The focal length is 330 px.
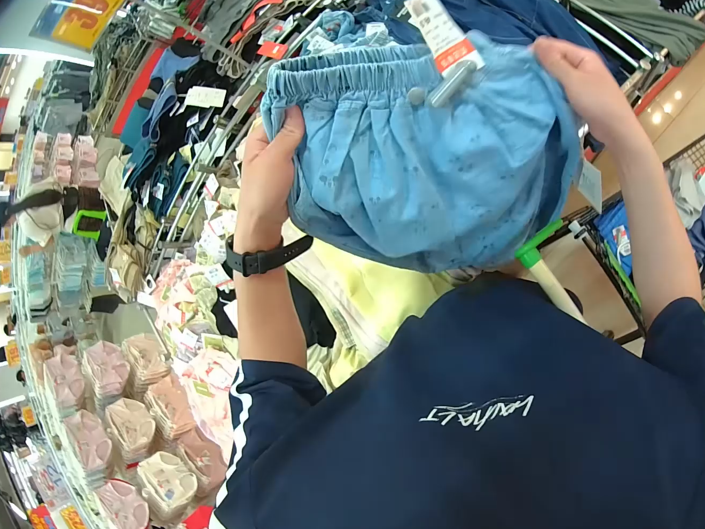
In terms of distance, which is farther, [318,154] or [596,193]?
[596,193]

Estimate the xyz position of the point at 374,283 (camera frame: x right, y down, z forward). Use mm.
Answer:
(42, 36, 620)

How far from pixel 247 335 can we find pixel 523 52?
405 mm

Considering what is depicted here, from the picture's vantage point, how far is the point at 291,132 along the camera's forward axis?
259 mm

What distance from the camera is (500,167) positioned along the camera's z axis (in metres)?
0.293

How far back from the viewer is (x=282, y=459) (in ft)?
0.734

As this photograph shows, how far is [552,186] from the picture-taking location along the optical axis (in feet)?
1.384

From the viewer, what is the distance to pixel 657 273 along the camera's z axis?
23.4 cm

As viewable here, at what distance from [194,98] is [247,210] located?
800 mm

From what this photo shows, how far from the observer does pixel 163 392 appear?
1806mm

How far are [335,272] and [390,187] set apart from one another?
421mm

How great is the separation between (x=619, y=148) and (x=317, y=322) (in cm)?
64.8

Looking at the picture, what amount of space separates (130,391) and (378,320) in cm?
240.6

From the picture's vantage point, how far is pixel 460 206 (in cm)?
33.8

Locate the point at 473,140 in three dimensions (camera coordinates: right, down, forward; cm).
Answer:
(10.4, -11.6, 26.8)

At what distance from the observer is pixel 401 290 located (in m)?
0.567

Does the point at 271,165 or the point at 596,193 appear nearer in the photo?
the point at 271,165

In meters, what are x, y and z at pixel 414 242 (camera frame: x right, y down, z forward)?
(0.068, -0.025, 0.356)

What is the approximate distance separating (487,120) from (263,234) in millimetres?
230

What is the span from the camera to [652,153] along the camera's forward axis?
0.194 metres
